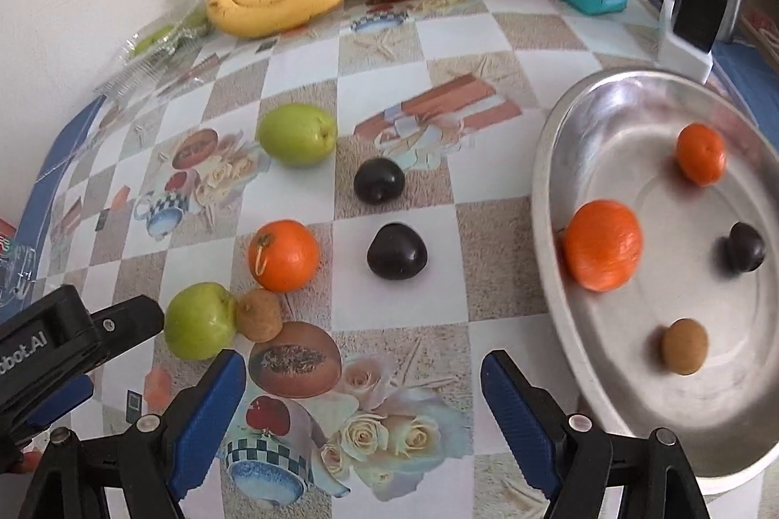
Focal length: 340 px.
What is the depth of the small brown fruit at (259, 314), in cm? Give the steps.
Real size: about 2.6 cm
Endpoints: (259, 289), (259, 342)
Size in pixels = 342 - 289 = 53 px
Distance = focal length * real size / size in pixels = 340 * 2.6 / 53 = 16.7 cm
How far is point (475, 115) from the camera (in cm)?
18.2
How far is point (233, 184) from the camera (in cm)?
22.1
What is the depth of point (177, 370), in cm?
18.3
